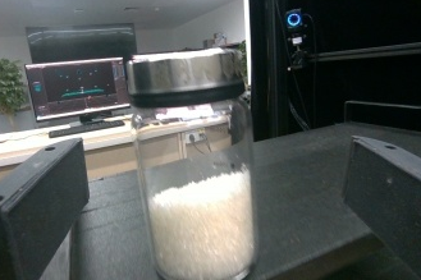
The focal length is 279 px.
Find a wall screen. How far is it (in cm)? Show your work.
Pixel: (79, 43)
Edges: (29, 45), (135, 38)
Apparent size = sqrt((135 - 29)^2 + (45 - 38)^2) = 106 px
Actual size: about 166.1 cm
Distance from the camera = focal length * actual size / apparent size = 279 * 166.1 / 106 = 437.2 cm
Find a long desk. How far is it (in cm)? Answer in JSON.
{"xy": [17, 141], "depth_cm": 145.4}
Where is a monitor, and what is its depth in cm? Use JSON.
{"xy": [78, 89], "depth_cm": 162.4}
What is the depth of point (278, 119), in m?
1.308
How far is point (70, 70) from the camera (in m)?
1.599
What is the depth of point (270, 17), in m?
1.182
